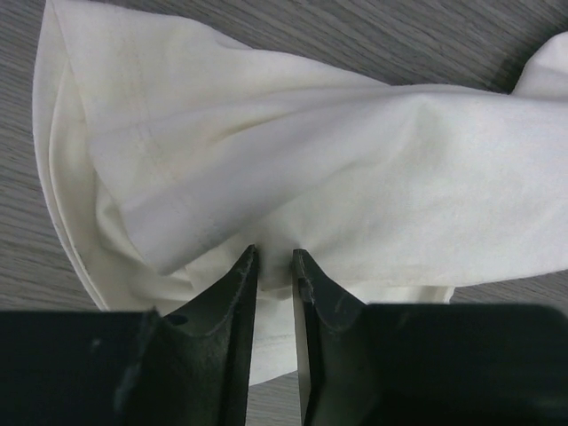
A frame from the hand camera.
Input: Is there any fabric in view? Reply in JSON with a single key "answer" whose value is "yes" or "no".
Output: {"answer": "yes"}
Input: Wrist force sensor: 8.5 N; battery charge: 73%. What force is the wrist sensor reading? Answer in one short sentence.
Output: The wrist force sensor reads 8.5 N.
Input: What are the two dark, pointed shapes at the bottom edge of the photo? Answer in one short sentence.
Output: They are the fingers of the gripper.
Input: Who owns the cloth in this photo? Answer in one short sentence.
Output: I can't tell from the photo who owns the cloth.
Input: From this vantage point, how far off is the spot at 355,151? (Unit: m)
Output: 0.133
